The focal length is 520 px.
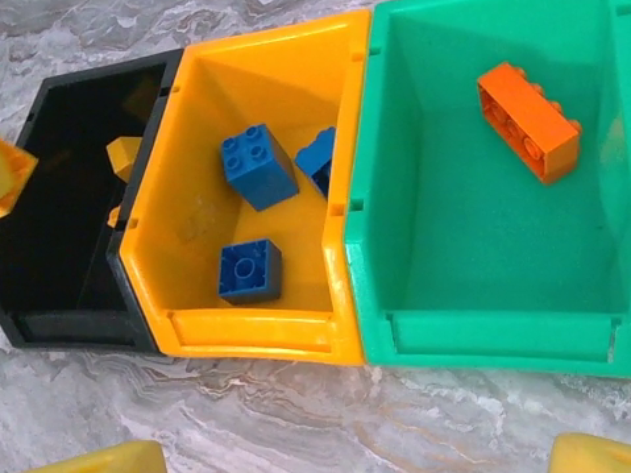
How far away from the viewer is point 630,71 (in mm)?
201

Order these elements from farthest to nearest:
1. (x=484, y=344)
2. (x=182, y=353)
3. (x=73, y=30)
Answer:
(x=73, y=30), (x=182, y=353), (x=484, y=344)

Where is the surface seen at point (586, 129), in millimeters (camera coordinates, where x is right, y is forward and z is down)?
(149, 276, -59)

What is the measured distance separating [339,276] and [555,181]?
0.14 m

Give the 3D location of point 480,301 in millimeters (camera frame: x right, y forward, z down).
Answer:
(85, 259, 33)

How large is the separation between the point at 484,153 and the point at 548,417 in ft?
0.49

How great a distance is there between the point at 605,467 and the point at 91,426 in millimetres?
327

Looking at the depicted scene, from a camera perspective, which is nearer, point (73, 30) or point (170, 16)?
point (170, 16)

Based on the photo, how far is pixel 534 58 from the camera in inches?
10.76

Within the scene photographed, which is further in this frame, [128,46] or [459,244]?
[128,46]

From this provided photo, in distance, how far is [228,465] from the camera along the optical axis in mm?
278

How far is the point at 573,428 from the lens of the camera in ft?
0.72

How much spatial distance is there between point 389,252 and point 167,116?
0.15 m

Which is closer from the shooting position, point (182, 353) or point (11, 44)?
point (182, 353)

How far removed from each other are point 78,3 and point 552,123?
534 millimetres

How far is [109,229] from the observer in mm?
396

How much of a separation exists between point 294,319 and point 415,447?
0.283ft

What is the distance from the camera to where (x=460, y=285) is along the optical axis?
26.6cm

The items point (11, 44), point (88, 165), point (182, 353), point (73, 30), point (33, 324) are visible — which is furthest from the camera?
point (11, 44)

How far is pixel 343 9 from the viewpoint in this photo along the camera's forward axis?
40.8 centimetres

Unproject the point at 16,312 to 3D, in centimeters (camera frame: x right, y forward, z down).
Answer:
(-18.7, 33.2, 4.8)

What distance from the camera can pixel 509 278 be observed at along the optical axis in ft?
0.85

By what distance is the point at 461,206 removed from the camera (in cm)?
28.7
